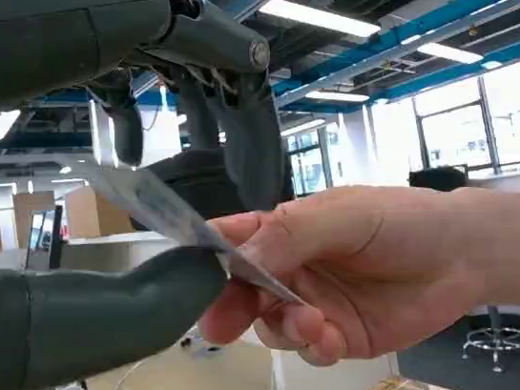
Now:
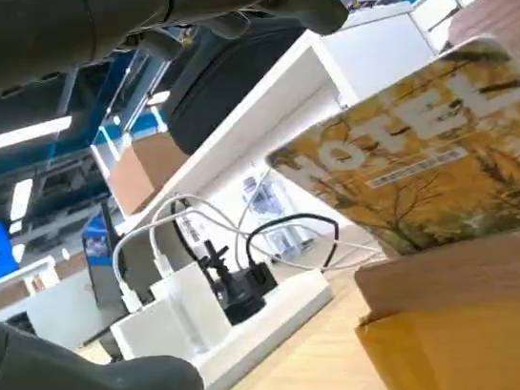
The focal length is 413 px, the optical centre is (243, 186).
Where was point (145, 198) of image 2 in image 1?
[90, 235]
